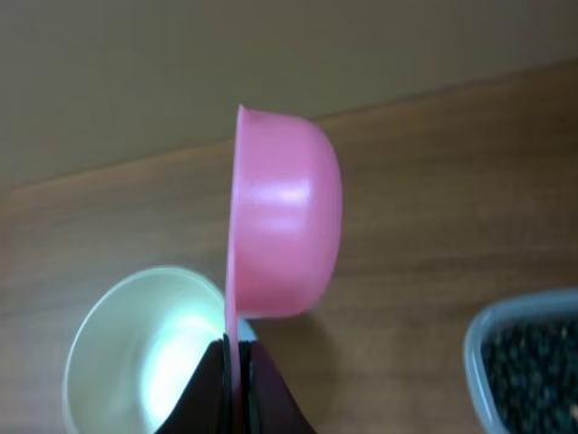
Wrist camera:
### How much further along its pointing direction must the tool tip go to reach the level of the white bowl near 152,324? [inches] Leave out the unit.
9.9

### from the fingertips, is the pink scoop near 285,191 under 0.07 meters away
Yes.

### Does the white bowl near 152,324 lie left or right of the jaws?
left

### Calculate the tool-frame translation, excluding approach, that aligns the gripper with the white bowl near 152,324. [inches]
left by 3.6 / down by 7.9

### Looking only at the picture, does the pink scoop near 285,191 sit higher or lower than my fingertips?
Higher.

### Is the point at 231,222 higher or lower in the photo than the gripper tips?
Higher.

